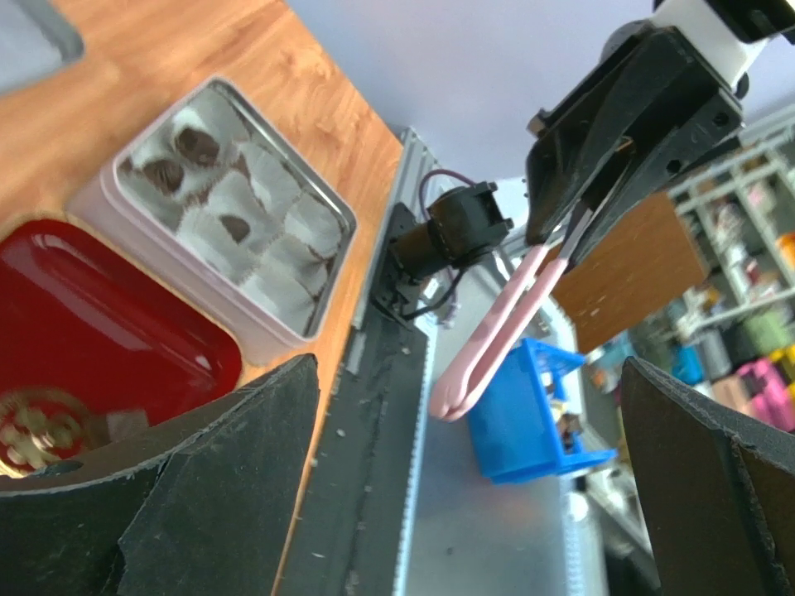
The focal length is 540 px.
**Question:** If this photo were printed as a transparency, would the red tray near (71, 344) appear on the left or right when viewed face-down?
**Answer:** Right.

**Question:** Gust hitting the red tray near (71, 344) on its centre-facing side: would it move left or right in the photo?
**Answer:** Left.

